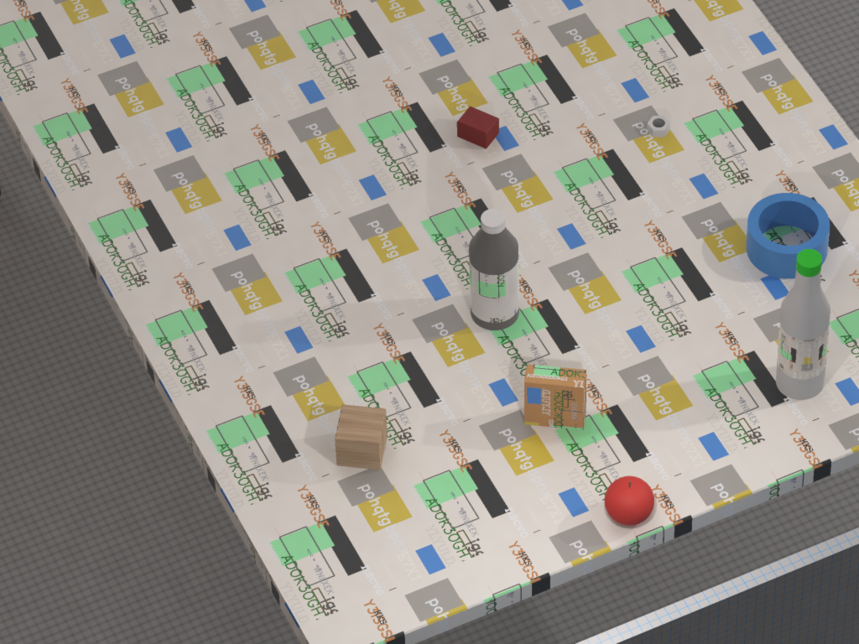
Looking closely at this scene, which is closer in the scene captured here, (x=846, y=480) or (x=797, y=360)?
(x=797, y=360)

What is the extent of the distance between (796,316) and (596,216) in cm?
40.7

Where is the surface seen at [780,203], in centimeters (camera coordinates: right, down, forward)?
(44.5, -15.1, 491.8)

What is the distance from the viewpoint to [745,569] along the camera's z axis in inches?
213.91

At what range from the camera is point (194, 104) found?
16.785 ft

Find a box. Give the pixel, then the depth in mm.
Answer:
(554, 397), 4703 mm

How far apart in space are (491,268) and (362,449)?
11.04 inches

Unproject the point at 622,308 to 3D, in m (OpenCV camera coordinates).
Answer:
(0.243, -0.017, 4.870)

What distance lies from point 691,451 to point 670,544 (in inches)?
29.98

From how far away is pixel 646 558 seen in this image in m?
5.451

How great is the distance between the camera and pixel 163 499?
5.540 m

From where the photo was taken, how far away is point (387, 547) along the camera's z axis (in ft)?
15.214

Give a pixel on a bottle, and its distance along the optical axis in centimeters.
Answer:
(494, 273), 476.9 centimeters

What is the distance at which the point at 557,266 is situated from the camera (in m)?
4.918

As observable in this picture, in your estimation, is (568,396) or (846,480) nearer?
(568,396)

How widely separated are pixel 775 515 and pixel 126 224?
1.093 meters

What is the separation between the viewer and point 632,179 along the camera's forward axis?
16.439 ft

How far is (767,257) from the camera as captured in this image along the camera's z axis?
4875mm

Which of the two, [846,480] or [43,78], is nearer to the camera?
[43,78]
